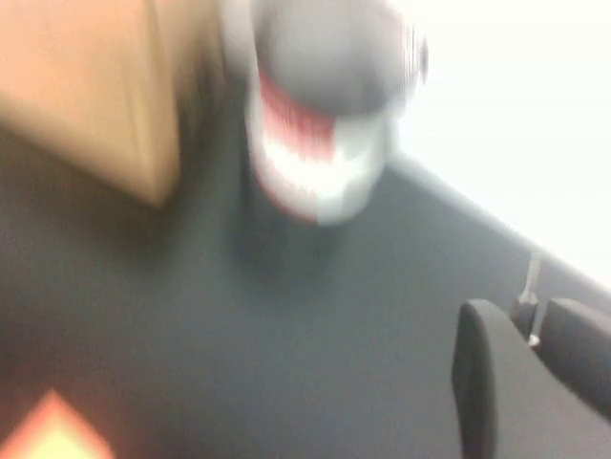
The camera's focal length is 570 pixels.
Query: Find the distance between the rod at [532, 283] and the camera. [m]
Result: Around 0.378 m.
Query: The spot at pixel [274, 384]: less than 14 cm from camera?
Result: Nope.
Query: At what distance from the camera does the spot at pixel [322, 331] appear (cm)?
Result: Around 32.4 cm.
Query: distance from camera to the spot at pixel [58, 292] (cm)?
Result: Around 29.9 cm.
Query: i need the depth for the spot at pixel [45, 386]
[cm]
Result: Around 27.7 cm.
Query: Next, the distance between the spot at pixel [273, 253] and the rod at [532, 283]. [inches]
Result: Around 6.8 in.
